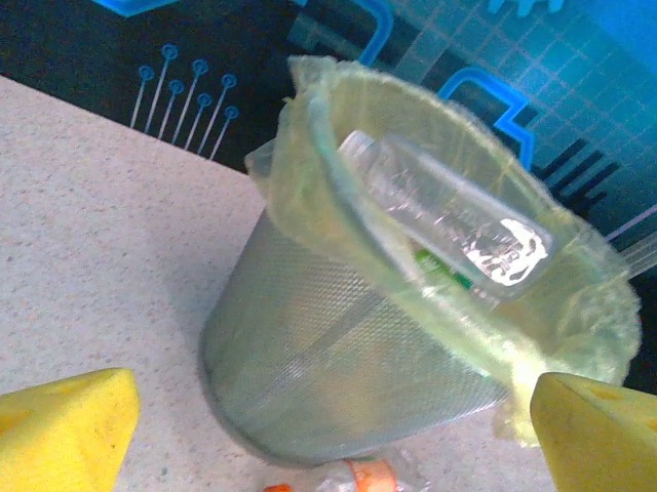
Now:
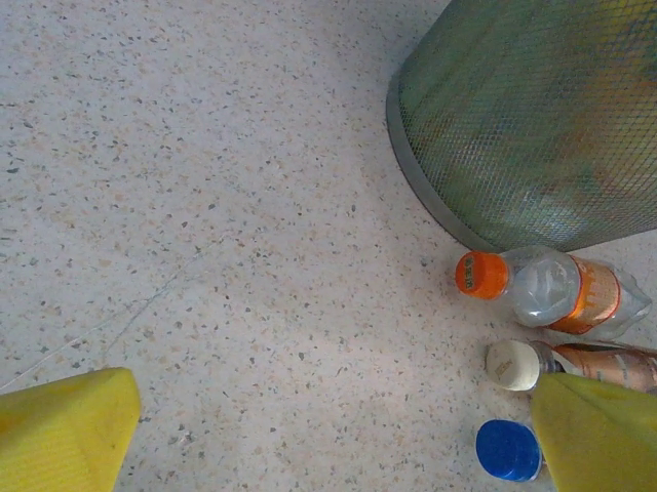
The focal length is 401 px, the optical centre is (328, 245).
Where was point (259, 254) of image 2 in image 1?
out of view
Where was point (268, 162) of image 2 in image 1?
hidden
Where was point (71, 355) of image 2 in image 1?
out of view
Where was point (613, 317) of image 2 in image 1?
out of view
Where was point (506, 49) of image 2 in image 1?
[249, 344]
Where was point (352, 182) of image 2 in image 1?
[163, 445]
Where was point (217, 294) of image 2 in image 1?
out of view
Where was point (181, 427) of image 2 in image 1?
out of view
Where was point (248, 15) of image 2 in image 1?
[64, 317]
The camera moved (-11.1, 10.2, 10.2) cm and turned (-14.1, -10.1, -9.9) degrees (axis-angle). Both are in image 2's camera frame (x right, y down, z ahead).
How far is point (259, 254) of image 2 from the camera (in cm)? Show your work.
In image 1: out of view, so can't triangulate
Depth ≈ 22.8 cm
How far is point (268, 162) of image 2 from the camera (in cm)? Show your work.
In image 1: hidden, so can't triangulate
Depth ≈ 25.2 cm
